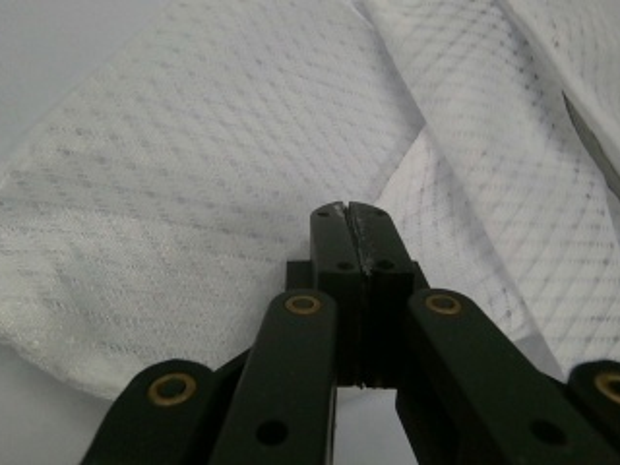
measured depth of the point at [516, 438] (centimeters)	4.8
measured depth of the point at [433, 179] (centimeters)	17.5
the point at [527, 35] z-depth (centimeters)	20.0
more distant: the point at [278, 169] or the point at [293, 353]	point at [278, 169]
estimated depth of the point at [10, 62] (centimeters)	12.7
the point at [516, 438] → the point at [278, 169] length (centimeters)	11.9
